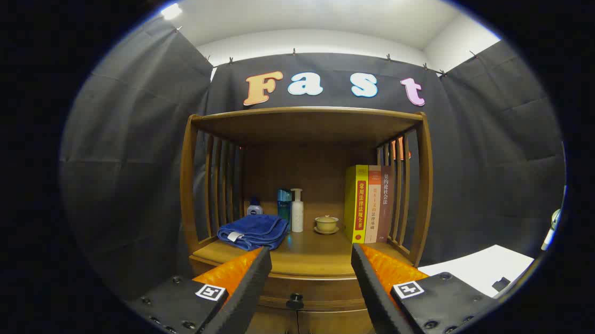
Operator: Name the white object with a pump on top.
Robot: A pump bottle
Operator: Please tell me the depth of the top shelf seen at (307, 119) as seen from the camera. Answer in centimetres.
Robot: 39.9 centimetres
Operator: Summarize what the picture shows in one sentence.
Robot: A two-fingered gripper faces a wooden cabinet holding a few household items, with dark cloth hung around it.
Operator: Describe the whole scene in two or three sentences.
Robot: A wooden cabinet with slatted sides stands in front of dark fabric, with colorful letters spelling "Fast" above it. On its surface are a blue towel, some bottles, a small bowl and a row of upright books. Two gripper fingers with orange parts and black-and-white markers reach in from the bottom.
Operator: how about the saucer seen at (332, 232), is it farther than 100 centimetres from the camera
(yes/no)
Robot: no
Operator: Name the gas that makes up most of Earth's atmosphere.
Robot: Nitrogen
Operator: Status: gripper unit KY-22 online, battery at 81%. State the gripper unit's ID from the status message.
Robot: KY-22
Operator: How much distance separates the camera from the countertop seen at (307, 254), in centimetres?
Robot: 41.9 centimetres
